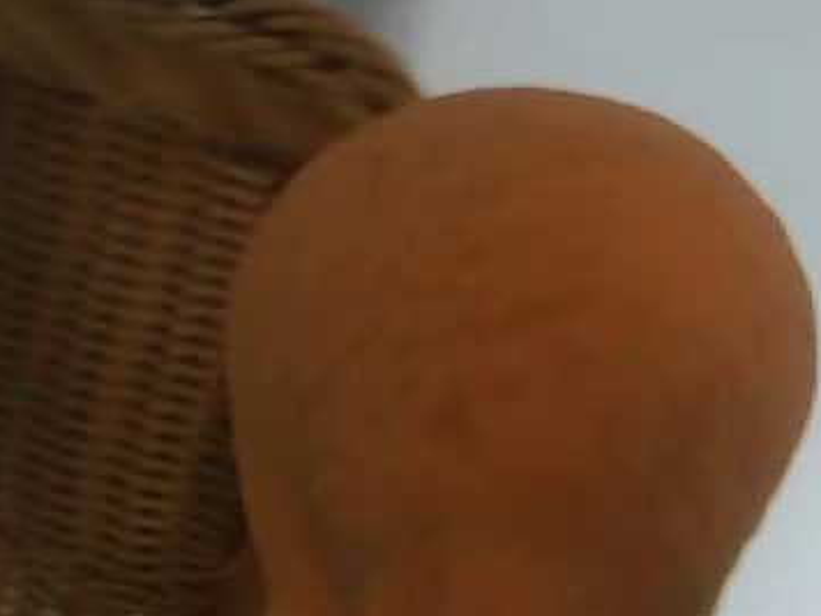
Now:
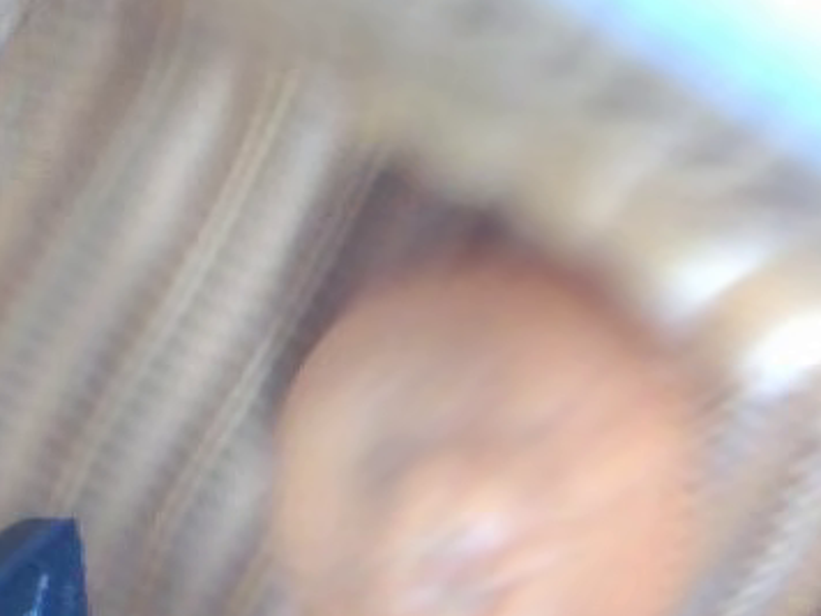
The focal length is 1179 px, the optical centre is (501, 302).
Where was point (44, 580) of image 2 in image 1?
on the gripper
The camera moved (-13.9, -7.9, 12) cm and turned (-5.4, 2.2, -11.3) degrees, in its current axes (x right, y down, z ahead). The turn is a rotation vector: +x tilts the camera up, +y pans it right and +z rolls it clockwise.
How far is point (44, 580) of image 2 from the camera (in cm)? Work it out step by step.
Same point in image 1: it moves with the camera, so can't triangulate
Depth: about 10.9 cm
